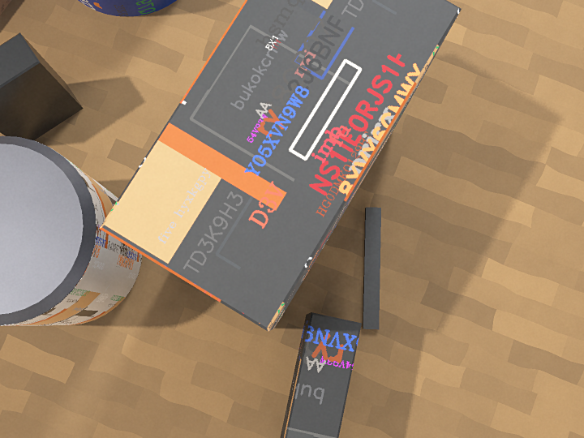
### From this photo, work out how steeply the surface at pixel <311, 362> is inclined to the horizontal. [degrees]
0

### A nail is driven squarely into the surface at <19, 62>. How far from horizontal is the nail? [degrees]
90

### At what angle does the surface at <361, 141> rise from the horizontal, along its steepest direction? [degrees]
0

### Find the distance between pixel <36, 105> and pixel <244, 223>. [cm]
18.2

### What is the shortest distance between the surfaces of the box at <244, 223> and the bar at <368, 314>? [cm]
0.8

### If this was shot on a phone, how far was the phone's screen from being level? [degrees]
7

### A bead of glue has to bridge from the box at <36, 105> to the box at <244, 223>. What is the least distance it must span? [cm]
8.5

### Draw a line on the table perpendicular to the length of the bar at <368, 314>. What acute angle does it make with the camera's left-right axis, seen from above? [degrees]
2

